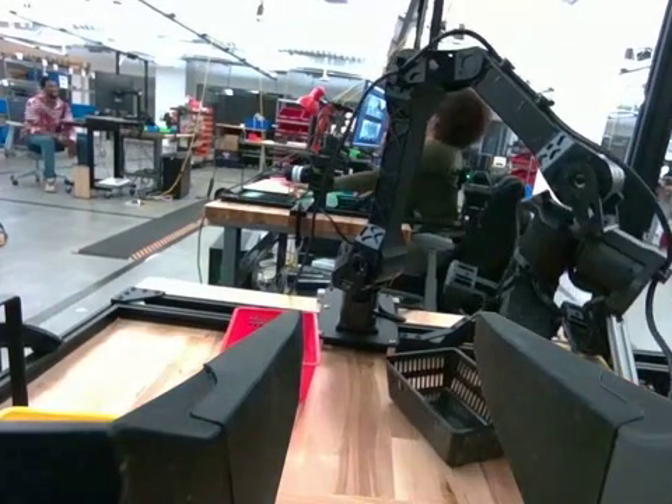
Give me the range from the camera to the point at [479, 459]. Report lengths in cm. It's 46.5 cm away.
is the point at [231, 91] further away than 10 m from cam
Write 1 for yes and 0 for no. 0
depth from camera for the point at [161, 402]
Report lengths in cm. It's roughly 6.3 cm from the lens.
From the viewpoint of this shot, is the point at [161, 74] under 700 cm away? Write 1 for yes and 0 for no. 1
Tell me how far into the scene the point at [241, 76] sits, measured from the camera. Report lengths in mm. Somewhere near 4944 mm.
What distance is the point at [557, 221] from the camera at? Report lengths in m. Its depth is about 0.489 m.
